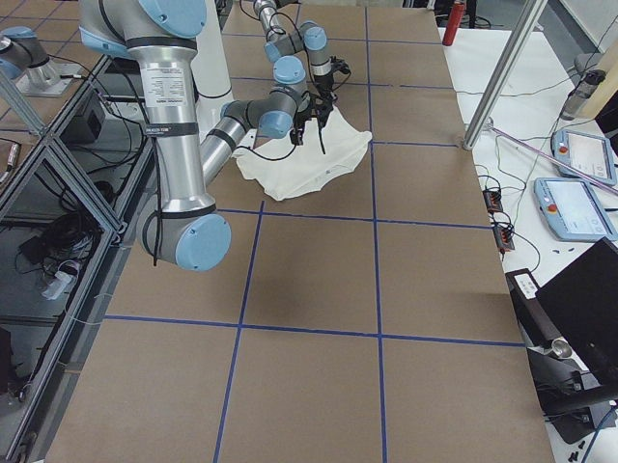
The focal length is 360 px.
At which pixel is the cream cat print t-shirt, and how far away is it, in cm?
(280, 170), 134.7 cm
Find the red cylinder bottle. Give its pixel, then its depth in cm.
(450, 33), 205.6 cm
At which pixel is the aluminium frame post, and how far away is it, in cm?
(530, 15), 102.1 cm
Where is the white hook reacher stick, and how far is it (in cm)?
(491, 124), 166.7 cm
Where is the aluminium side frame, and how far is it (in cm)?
(68, 182), 173.5 cm
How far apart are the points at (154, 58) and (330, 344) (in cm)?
79.3
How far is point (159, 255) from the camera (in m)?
0.722
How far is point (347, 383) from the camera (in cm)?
93.2
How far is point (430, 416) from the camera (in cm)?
88.8
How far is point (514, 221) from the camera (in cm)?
134.2
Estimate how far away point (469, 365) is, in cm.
95.6
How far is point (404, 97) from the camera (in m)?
1.633
